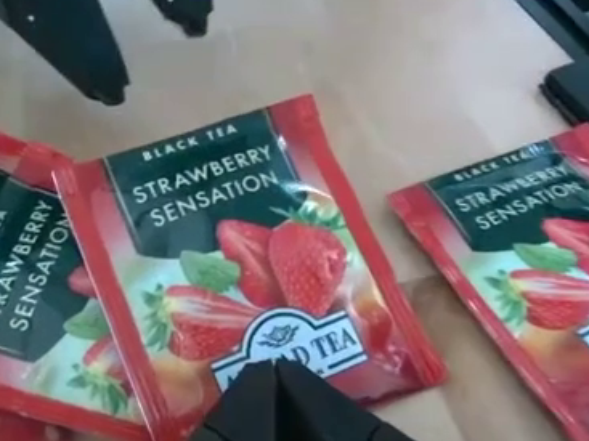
Using the gripper's own axes, the move from the fingertips to the red strawberry packet near x=588, y=276 is 7.4 cm right, 1.7 cm up and 1.5 cm forward.
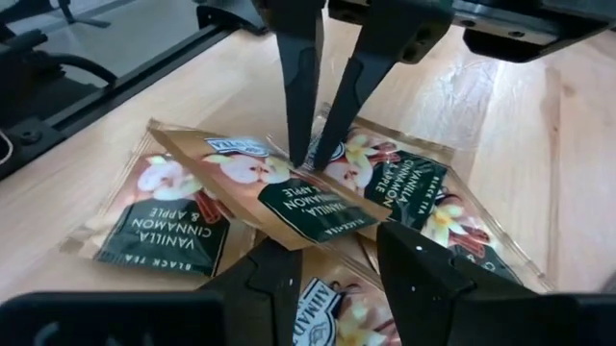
Using the gripper's own axes, the move from the fingertips to the beige tea packet near x=343, y=317 is 0.2 cm right, 3.1 cm down and 1.0 cm back.
